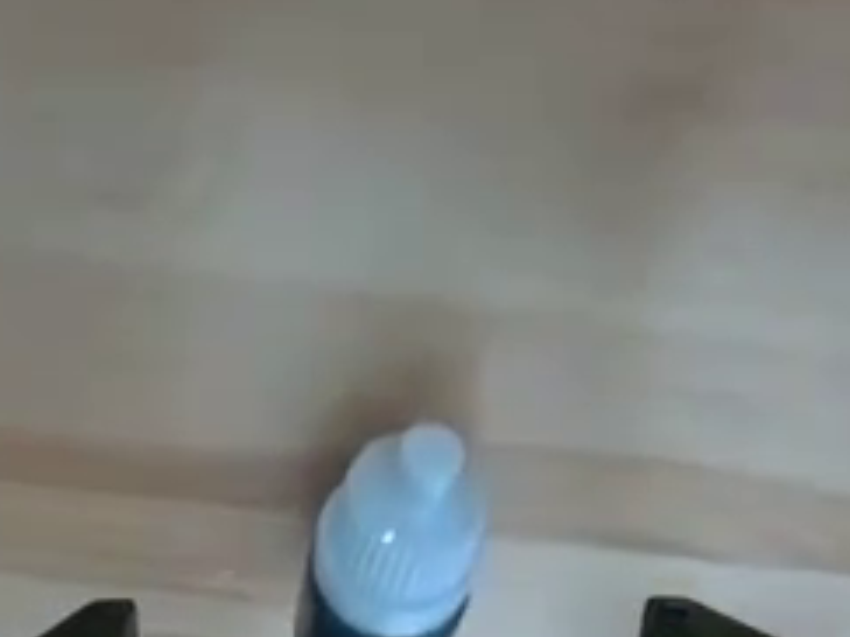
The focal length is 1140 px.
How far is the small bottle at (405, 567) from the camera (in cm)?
12.2
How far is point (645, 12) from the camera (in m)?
0.07
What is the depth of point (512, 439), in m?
0.12
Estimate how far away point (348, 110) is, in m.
0.08
